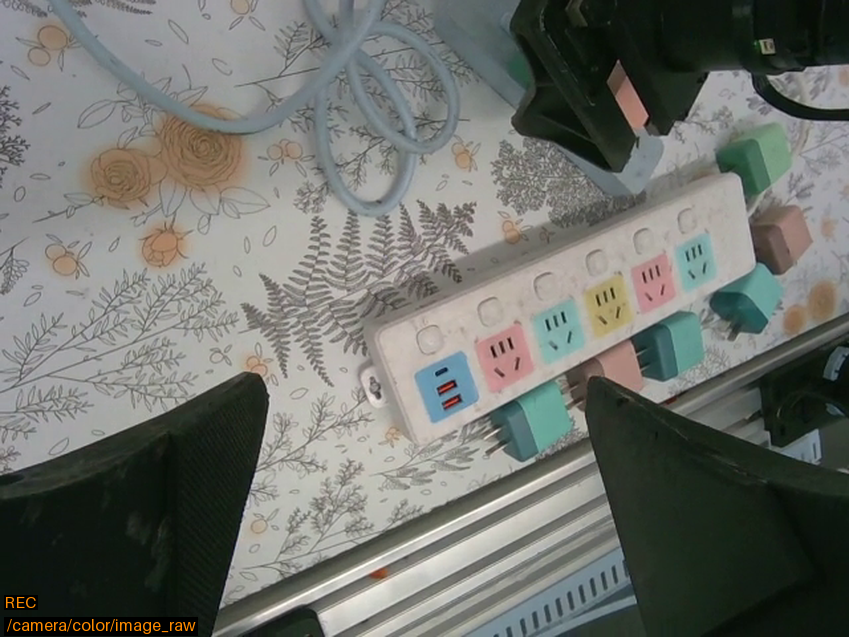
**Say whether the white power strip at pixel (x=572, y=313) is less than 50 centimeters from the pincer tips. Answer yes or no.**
yes

